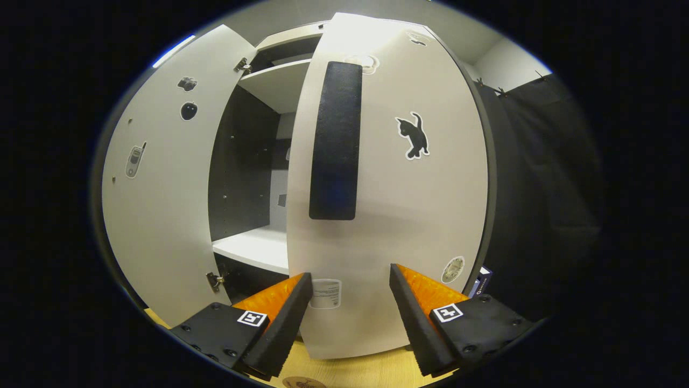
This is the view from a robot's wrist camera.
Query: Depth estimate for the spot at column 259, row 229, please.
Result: About 49.1 cm.
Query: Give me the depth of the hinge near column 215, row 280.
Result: About 27.5 cm.
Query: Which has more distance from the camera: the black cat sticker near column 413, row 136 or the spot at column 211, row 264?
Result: The spot at column 211, row 264.
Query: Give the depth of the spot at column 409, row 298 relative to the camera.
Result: About 8.8 cm.
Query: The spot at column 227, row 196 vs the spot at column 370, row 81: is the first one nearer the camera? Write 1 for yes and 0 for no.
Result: 0
